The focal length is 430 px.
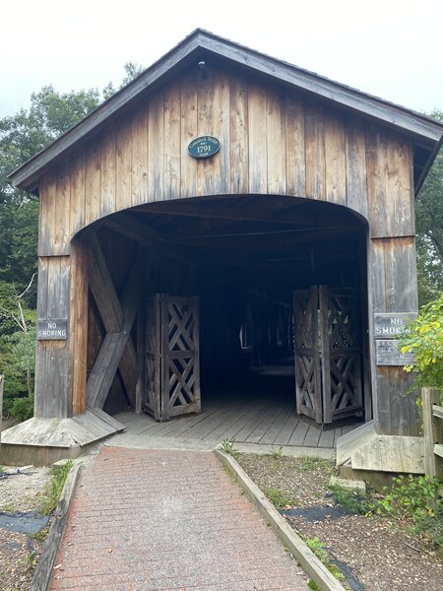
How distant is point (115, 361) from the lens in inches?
256

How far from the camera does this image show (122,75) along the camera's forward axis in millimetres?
20375

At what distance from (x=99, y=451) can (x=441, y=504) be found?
354 cm

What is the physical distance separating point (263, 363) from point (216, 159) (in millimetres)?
12020

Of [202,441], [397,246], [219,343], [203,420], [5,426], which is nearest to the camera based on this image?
[397,246]

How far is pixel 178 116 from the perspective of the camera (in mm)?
5121

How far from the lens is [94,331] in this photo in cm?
657

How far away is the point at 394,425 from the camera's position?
423 cm

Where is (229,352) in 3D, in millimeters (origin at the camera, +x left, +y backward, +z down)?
(-249, -12758, 1681)

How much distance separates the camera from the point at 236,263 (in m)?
10.1

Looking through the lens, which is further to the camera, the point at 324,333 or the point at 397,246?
the point at 324,333

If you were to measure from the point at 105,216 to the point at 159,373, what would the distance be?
104 inches

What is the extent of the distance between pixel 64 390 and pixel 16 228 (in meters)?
10.1

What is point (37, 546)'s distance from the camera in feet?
9.97

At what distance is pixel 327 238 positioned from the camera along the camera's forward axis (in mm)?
7746

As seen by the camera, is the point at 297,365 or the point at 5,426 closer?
the point at 297,365

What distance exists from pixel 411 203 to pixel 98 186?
3594 millimetres

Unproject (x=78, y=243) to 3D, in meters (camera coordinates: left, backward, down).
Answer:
(1.84, -5.52, -0.66)

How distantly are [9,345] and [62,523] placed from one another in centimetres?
738

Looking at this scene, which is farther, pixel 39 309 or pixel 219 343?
pixel 219 343

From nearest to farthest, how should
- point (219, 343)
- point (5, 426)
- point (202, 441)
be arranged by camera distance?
point (202, 441)
point (5, 426)
point (219, 343)

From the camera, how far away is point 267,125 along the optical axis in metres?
4.85

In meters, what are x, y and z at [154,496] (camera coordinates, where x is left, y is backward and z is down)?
(0.58, -3.72, 1.75)
